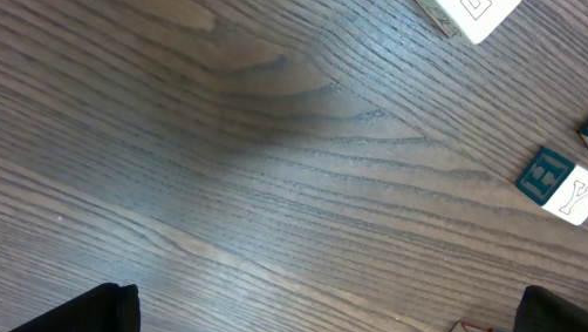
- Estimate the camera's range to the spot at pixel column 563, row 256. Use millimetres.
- Somewhere near 261mm.
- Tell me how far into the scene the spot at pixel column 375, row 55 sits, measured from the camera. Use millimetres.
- 200mm, roughly.
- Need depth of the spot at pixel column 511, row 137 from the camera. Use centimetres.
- Roughly 22.3cm.
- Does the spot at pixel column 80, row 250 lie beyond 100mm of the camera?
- yes
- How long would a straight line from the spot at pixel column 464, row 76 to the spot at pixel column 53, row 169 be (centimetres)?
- I get 23.3cm.
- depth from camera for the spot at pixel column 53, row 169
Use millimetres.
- Around 215mm.
